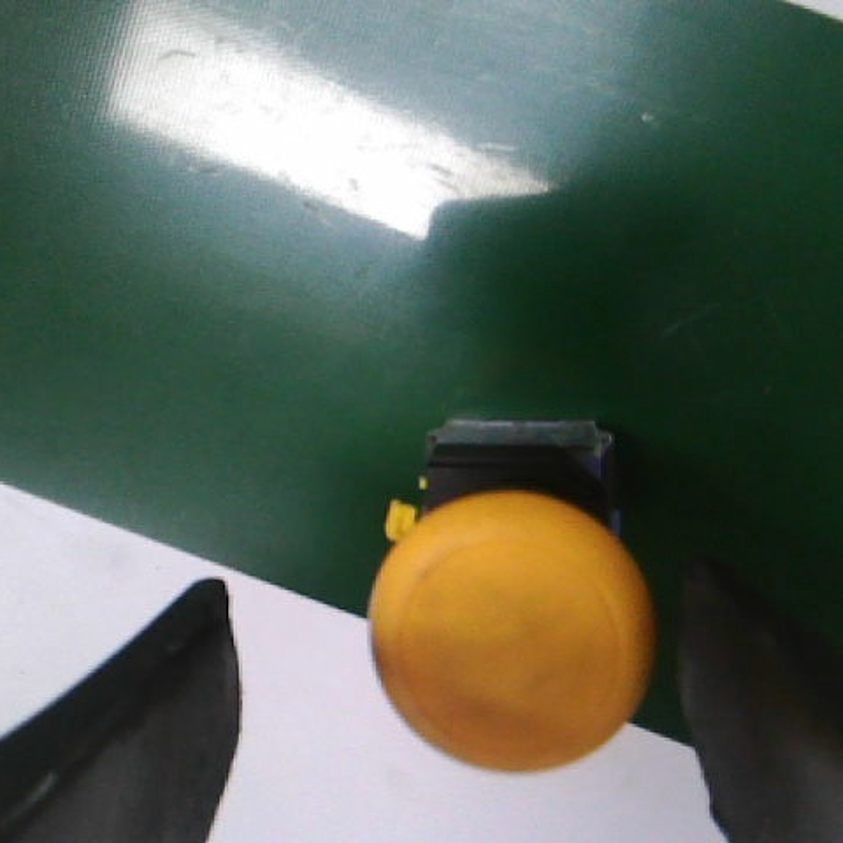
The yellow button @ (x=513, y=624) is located 0.7 in from the end effector's fingertips.
